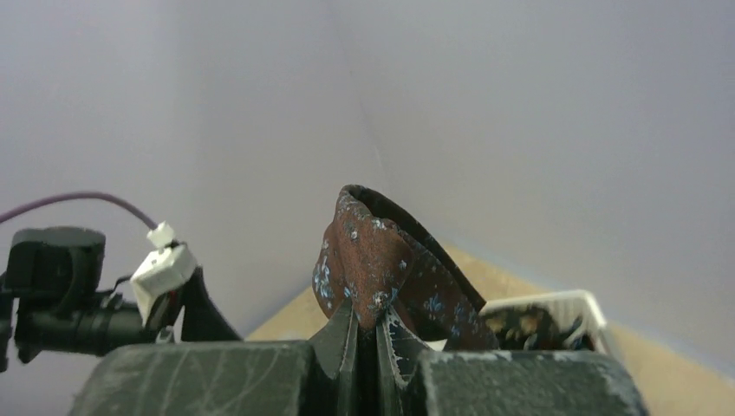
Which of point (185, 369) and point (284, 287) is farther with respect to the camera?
point (284, 287)

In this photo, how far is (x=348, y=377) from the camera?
0.074m

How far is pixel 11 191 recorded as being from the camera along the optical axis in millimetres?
539

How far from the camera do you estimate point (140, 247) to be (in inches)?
26.24

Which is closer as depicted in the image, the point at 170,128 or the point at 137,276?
the point at 137,276

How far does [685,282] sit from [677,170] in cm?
16.8

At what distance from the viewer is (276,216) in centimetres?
81.0

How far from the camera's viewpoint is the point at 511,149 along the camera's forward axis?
0.585m

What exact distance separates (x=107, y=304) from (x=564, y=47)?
0.579 meters

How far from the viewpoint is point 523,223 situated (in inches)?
25.96

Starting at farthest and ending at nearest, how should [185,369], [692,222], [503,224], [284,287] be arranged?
[284,287], [503,224], [692,222], [185,369]

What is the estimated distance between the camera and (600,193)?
50.7 cm

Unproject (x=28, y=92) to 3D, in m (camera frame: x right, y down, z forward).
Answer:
(-0.483, -0.168, 0.519)

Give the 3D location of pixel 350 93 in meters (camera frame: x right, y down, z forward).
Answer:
(-0.052, -0.263, 0.826)

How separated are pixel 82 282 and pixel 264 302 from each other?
51.4 cm

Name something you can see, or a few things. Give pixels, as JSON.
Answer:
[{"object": "tie", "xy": [374, 261]}]

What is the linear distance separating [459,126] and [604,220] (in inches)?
10.51

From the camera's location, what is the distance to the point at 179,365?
0.107 ft
